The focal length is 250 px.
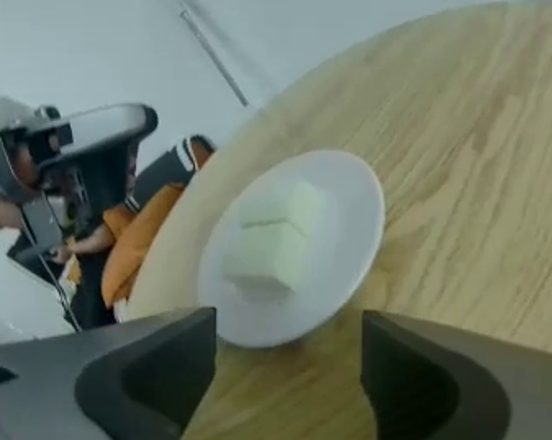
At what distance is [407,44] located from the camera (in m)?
0.23

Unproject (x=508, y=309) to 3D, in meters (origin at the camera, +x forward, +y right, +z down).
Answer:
(0.074, 0.092, 0.039)

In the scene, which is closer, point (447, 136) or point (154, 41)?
point (447, 136)

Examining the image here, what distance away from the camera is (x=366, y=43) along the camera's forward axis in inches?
12.06

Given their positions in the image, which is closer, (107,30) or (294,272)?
(294,272)

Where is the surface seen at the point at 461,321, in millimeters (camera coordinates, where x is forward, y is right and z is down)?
(85, 76, 44)

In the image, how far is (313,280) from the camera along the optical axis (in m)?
0.14

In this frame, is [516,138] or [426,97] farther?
[426,97]

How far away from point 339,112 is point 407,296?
0.653 ft

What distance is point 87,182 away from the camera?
0.21 meters

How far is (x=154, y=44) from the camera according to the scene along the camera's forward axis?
648 mm

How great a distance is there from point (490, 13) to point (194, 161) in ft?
3.13

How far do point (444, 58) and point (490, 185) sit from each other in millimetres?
158

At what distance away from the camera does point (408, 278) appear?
11.1 centimetres

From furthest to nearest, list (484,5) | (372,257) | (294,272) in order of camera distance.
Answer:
1. (484,5)
2. (294,272)
3. (372,257)

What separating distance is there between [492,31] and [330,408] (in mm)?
323

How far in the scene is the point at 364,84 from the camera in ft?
0.78

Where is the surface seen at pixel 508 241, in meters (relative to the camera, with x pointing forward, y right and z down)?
(0.085, 0.103, 0.012)

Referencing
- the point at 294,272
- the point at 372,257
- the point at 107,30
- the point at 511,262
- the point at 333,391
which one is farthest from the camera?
the point at 107,30

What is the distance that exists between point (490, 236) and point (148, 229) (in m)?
0.86

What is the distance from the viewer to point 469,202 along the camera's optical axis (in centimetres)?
10.7

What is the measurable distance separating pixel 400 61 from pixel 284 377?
30.3 cm

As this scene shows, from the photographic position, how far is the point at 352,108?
0.23 meters
